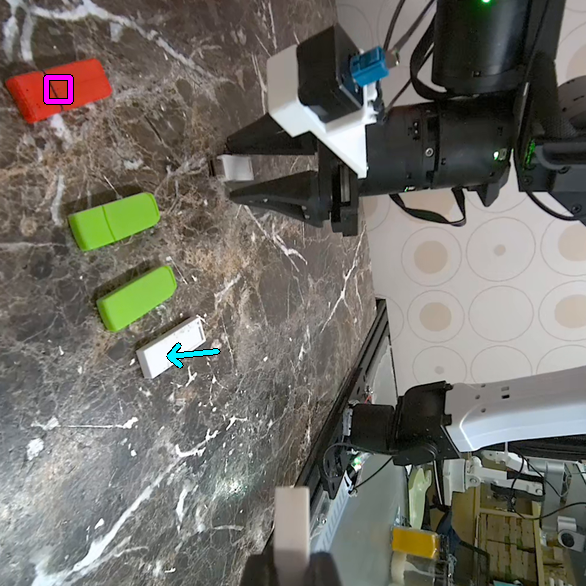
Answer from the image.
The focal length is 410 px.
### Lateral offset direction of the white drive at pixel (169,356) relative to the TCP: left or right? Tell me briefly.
In this image, the white drive at pixel (169,356) sits on the gripper's left.

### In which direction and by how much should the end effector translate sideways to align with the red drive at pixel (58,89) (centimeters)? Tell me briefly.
Measured left/right from the fingertips, the red drive at pixel (58,89) sits 11.0cm to the left.

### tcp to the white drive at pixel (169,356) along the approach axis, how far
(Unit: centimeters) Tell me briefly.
The gripper's remaining advance to be level with the white drive at pixel (169,356) is 16.7cm.

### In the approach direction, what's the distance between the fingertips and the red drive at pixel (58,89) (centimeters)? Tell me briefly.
The approach depth from the fingertips to the red drive at pixel (58,89) is about 16.3cm.

